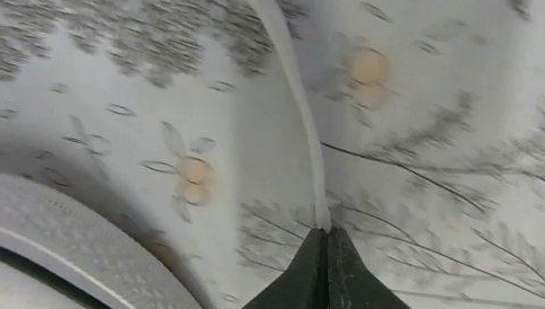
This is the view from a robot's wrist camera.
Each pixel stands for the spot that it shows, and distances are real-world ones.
As the crow flies, the spot at pixel (x=301, y=252) to the spot at pixel (x=133, y=96) is 68 mm.
Going straight from the spot at pixel (x=368, y=307) to the spot at pixel (x=190, y=231) covers 89 mm.
The estimated depth of the spot at pixel (x=399, y=234) from the camera is 144 mm.
The spot at pixel (x=399, y=234) and the spot at pixel (x=489, y=206) are 28 mm apart.
Of the spot at pixel (x=191, y=229) and the spot at pixel (x=489, y=206), the more remote from the camera is the spot at pixel (x=191, y=229).
The spot at pixel (x=301, y=252) sits 121 mm from the camera.
Between the spot at pixel (x=190, y=231) and the spot at pixel (x=368, y=307), the more distant from the lens is the spot at pixel (x=190, y=231).
